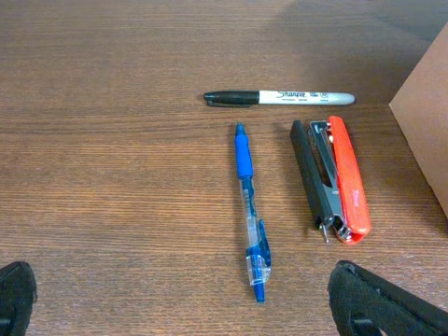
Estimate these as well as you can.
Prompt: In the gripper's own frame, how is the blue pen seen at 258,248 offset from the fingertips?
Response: right by 1.9 inches, down by 2.5 inches and forward by 3.4 inches

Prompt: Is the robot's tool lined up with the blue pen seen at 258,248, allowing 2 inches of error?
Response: no

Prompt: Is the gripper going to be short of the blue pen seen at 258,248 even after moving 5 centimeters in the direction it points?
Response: yes

